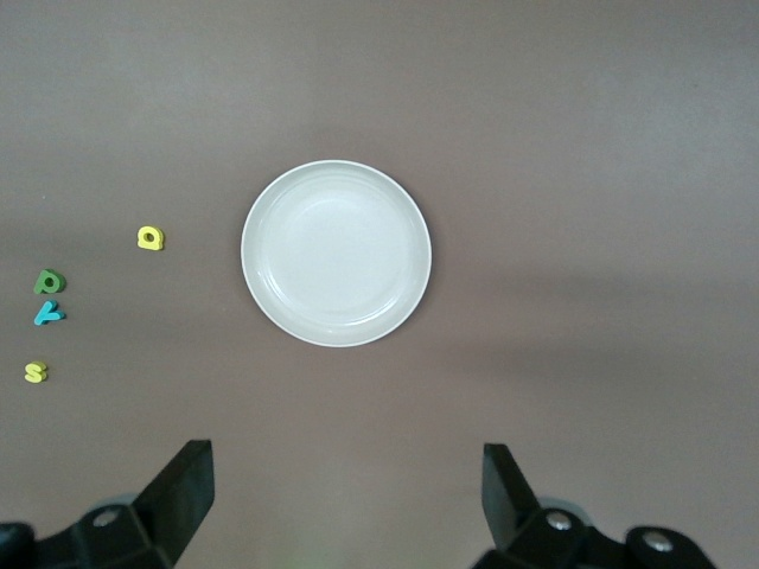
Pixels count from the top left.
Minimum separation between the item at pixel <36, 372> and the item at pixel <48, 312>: 5.1 cm
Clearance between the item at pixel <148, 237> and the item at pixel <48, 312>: 12.8 cm
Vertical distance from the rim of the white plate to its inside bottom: 1.9 cm
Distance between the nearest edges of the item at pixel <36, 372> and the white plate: 28.2 cm
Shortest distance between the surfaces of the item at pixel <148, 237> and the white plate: 9.3 cm
